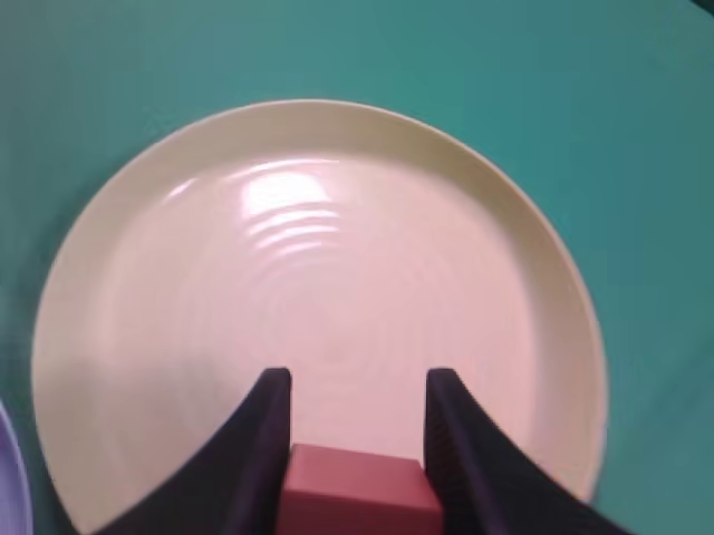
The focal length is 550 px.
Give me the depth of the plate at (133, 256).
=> Approximately 0.213 m
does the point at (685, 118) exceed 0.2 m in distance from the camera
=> Yes
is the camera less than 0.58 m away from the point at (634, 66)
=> Yes
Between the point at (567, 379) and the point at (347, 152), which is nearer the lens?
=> The point at (567, 379)
